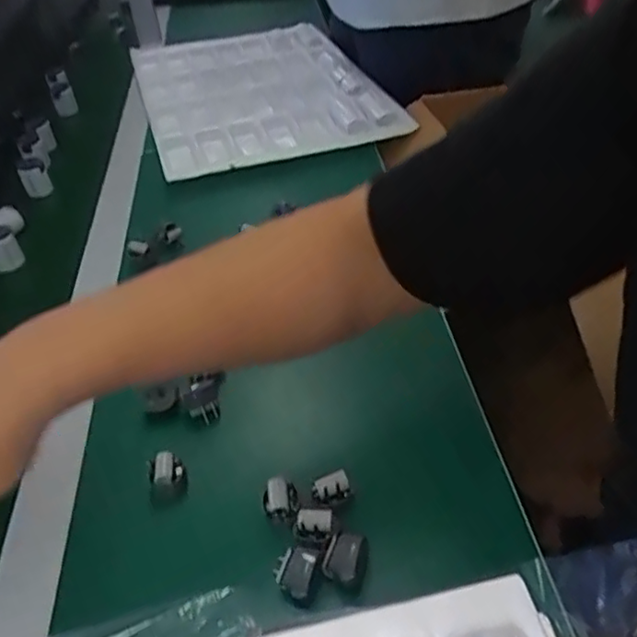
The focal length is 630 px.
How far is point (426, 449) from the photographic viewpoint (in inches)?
23.14

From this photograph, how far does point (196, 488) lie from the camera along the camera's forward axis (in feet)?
1.649

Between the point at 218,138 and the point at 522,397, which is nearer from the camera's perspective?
the point at 522,397

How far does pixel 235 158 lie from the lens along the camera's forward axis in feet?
2.471

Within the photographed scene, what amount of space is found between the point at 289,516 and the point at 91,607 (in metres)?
0.199

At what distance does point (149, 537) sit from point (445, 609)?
0.275 meters

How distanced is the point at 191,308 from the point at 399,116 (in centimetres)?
55.9

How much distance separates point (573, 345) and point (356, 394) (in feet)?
0.879

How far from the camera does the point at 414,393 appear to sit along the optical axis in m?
0.574

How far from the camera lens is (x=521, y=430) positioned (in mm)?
690

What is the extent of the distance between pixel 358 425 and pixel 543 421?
0.834ft

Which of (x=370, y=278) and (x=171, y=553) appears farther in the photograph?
(x=171, y=553)

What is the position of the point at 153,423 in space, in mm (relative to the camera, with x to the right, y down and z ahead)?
(-123, 79, 472)

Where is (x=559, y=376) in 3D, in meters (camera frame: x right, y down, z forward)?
(0.258, 0.062, 0.678)

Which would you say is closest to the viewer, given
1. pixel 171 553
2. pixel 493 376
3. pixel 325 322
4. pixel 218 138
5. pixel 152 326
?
pixel 152 326

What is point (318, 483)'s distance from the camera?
41.6 cm

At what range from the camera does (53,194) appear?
2.514ft

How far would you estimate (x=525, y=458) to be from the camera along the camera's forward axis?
2.326 feet

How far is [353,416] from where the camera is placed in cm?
55.5

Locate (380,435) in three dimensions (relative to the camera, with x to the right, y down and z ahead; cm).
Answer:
(5.6, 10.6, 57.1)

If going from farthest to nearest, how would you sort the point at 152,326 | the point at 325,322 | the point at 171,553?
the point at 171,553
the point at 325,322
the point at 152,326

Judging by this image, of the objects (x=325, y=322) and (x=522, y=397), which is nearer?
(x=325, y=322)

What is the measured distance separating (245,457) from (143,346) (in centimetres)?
19.7
